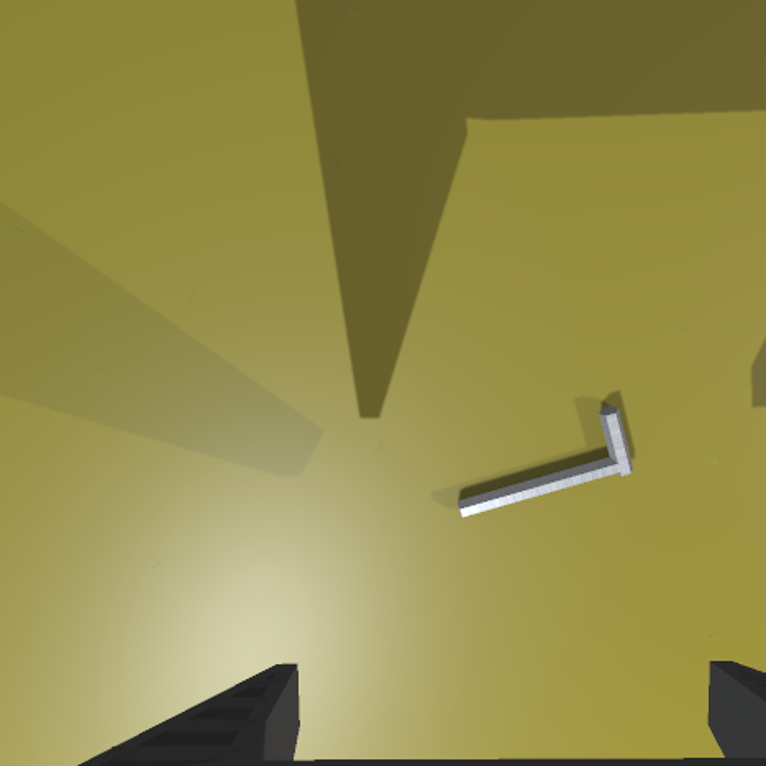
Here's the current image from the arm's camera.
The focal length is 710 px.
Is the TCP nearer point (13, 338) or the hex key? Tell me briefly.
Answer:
the hex key
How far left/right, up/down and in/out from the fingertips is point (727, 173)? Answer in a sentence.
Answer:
Move the gripper 0.050 m to the right, 0.106 m up and 0.023 m forward.
